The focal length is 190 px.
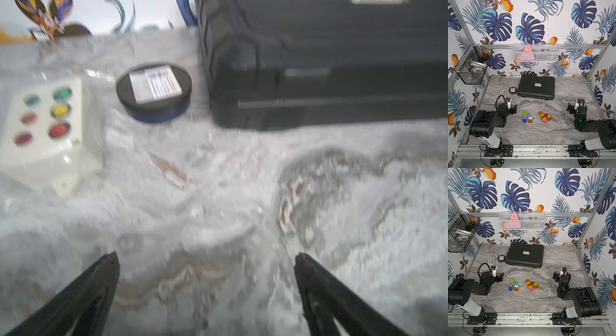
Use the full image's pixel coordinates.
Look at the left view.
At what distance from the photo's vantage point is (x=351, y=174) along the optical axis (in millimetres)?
179

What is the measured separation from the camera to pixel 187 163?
170mm

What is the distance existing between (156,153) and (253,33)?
0.126m

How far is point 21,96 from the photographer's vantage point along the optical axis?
142mm

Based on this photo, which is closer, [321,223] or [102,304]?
[102,304]

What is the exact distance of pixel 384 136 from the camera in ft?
0.687

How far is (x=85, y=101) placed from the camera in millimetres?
151

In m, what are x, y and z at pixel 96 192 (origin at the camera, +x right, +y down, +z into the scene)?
(-0.106, 0.019, 0.146)

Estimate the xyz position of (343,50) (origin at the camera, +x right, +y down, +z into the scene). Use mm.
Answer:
(90, -84, 149)

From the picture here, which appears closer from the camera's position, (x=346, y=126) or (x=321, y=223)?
(x=321, y=223)

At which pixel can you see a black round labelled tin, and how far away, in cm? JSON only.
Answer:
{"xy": [156, 87], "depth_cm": 19.3}

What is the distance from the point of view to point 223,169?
17.0 cm

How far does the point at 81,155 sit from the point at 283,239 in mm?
161

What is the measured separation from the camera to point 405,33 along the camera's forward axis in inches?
6.61

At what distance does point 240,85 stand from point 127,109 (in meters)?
0.122

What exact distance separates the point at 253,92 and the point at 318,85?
51mm

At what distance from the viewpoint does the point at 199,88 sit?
0.233m

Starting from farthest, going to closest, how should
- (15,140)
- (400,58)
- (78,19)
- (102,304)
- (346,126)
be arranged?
(78,19) > (346,126) > (400,58) > (15,140) > (102,304)
